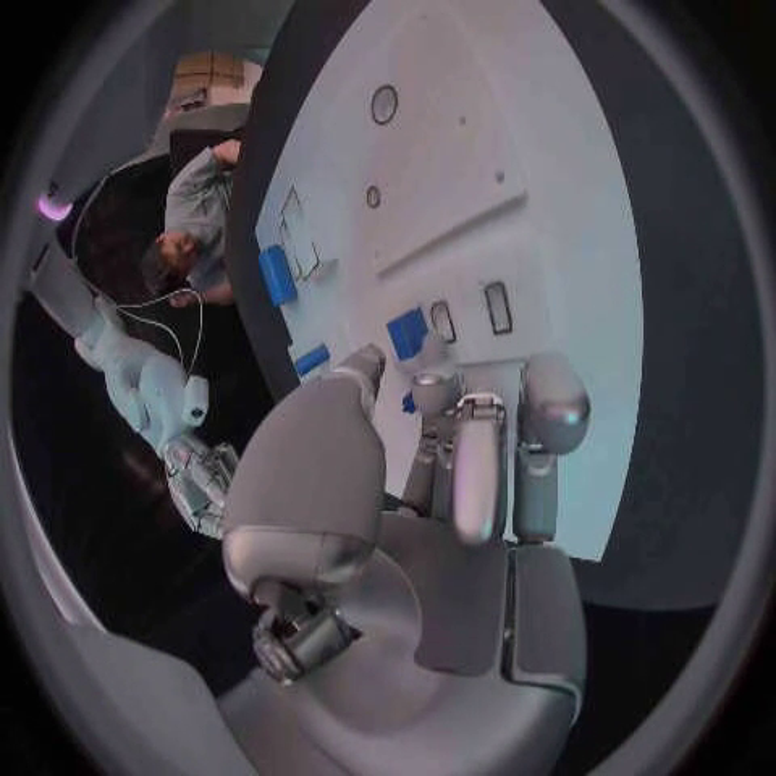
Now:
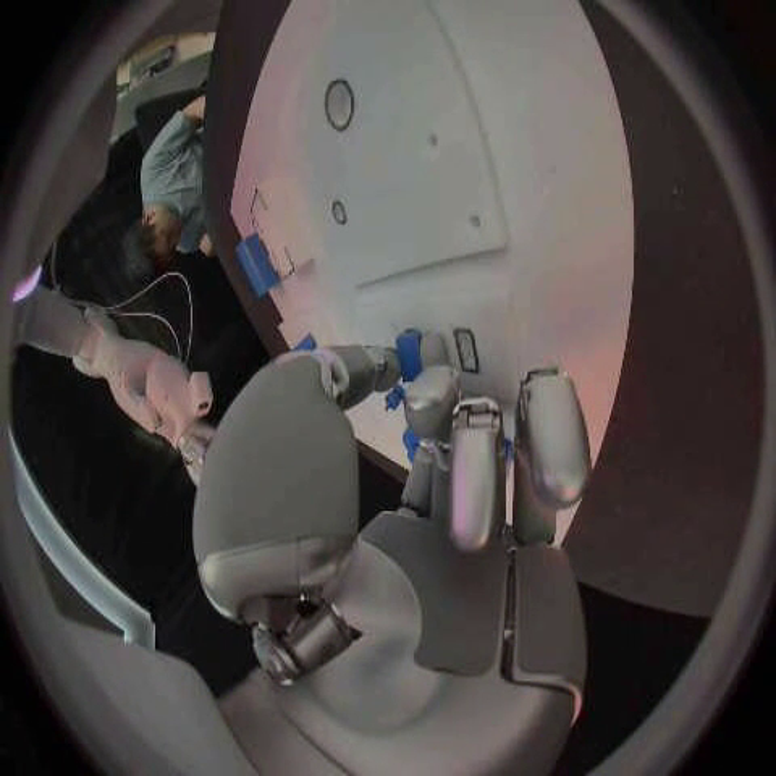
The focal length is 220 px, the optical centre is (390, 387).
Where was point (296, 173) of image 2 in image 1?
[334, 170]
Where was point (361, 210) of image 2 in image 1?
[395, 190]
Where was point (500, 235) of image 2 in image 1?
[521, 184]
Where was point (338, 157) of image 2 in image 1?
[378, 147]
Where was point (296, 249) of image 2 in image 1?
[323, 244]
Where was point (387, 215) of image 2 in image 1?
[420, 188]
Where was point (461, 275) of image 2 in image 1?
[487, 235]
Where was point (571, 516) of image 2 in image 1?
[613, 511]
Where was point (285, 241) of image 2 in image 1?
[313, 235]
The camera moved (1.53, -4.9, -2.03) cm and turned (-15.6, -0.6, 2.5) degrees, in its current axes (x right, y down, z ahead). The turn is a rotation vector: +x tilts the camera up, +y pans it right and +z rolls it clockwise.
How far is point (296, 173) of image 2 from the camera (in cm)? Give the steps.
Same point in image 1: (334, 170)
Lens distortion: too large to triangulate
Depth ≈ 11.7 cm
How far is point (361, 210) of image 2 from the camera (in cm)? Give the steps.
Same point in image 1: (395, 190)
Lens distortion: too large to triangulate
Depth ≈ 10.6 cm
